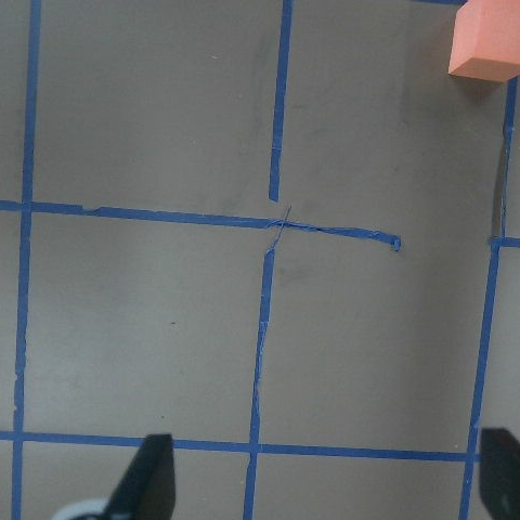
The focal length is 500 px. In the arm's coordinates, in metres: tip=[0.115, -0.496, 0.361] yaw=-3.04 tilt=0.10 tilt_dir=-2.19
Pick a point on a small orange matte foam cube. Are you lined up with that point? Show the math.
Small orange matte foam cube: pixel (496, 31)
Going straight down, the gripper lands at: (277, 308)
Error right in the picture ≈ 0.202 m
Error up in the picture ≈ 0.254 m
Picture right, in the arm's axes = (cos(yaw), sin(yaw)) = (cos(-3.04), sin(-3.04)) = (-0.995, -0.101)
Picture up, in the arm's axes = (-sin(yaw), cos(yaw)) = (0.101, -0.995)
Move = error right × picture right + error up × picture up = 0.202 × (-0.995, -0.101) + 0.254 × (0.101, -0.995) = (-0.175, -0.273) m
Goal = tip + move = (0.115, -0.496) + (-0.175, -0.273) = (-0.060, -0.769) m
Length of the move = √((-0.175)² + (-0.273)²) = 0.324 m
Lined up (within 0.02 m)? 0.324 ≥ 0.02, so no
